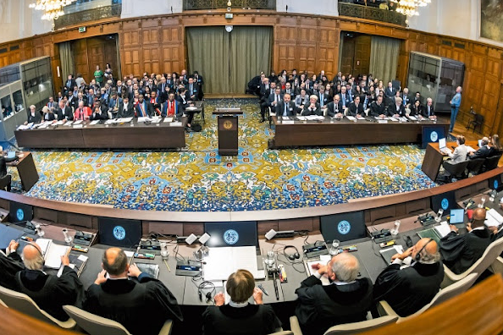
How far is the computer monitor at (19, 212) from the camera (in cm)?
534.4
